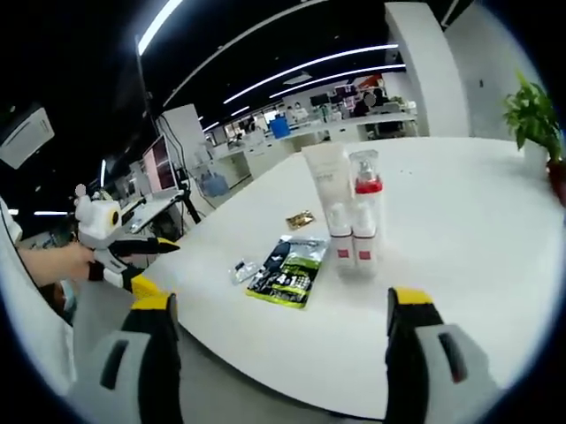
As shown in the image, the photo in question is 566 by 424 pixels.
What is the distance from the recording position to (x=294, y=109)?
4896 mm

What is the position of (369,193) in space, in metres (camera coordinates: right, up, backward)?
(0.110, 0.023, -0.214)

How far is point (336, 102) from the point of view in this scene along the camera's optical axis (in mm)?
4195

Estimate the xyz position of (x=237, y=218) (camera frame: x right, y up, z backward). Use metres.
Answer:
(-0.140, -0.024, -0.582)

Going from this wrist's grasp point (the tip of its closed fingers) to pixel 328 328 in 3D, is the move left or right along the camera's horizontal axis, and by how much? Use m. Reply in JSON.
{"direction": "right", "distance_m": 0.047}

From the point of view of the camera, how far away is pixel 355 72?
391.5cm

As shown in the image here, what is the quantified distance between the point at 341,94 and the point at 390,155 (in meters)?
4.501

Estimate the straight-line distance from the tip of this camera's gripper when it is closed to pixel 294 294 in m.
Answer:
0.147

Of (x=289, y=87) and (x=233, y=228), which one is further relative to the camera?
(x=289, y=87)

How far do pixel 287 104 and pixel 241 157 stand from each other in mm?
2611

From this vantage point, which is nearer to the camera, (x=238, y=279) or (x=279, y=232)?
(x=238, y=279)

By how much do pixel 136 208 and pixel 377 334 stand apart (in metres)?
1.546

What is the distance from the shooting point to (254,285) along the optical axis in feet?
0.988

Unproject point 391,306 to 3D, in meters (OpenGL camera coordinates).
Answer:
(0.060, -0.052, -0.078)

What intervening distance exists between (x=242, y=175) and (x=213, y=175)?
2.222ft

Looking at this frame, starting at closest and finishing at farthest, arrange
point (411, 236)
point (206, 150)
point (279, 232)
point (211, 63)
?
point (411, 236) → point (279, 232) → point (211, 63) → point (206, 150)

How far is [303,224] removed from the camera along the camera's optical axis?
1.396 ft

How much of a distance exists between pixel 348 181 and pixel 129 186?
1.757m

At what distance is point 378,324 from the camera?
17.0cm

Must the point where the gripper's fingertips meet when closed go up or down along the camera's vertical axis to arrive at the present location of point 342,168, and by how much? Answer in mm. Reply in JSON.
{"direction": "up", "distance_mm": 112}

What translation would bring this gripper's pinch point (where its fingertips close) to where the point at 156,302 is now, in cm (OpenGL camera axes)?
(-8.2, 0.4, 5.0)

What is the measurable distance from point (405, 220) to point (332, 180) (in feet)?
0.652

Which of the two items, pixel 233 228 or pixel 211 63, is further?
pixel 211 63

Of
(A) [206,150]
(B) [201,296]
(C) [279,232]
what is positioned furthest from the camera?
(A) [206,150]

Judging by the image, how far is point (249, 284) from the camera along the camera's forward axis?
306mm

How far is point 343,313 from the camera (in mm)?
205

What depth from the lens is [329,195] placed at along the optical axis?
25.3cm
